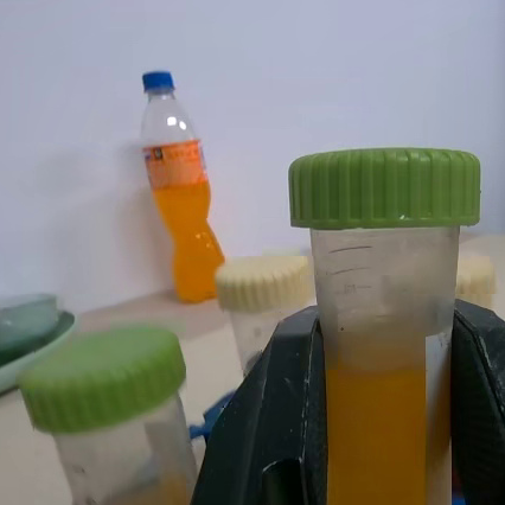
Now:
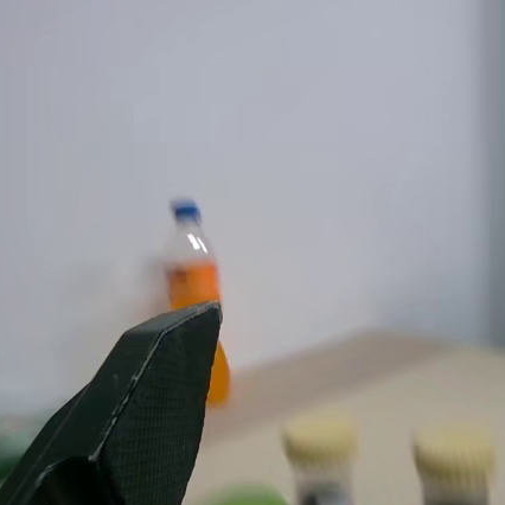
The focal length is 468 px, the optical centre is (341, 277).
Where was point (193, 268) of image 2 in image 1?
[171, 147]
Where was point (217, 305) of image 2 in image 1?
on the gripper
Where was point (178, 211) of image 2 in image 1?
[148, 78]
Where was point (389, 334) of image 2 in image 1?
hidden
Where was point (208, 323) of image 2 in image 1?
on the gripper
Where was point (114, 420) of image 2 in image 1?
on the gripper
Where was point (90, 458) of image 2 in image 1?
on the gripper
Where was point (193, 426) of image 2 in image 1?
on the gripper
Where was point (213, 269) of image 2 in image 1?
[195, 148]
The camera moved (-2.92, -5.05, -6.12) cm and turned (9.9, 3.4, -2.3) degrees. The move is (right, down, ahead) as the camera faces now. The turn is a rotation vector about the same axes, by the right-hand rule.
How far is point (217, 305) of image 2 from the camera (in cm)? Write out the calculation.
In image 1: it moves with the camera, so can't triangulate
Depth by eye ≈ 10.3 cm
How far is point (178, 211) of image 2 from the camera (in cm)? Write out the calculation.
In image 1: (148, 78)
Lens distortion: small
With the camera's turn undone = (148, 78) rotated by (-9.9, -3.4, 2.3) degrees = (133, 156)
Shift in y = 156 - 211 = -55 px
Pixels from centre = 156 - 277 = -121 px
Depth = (focal length · move down - pixels from centre · move ahead) / shift = (468 · (-5.05) - (-121) · (-6.12)) / (-55) = (-2363.4 - 740.52) / (-55) = -3103.92 / (-55) = 56.4 cm
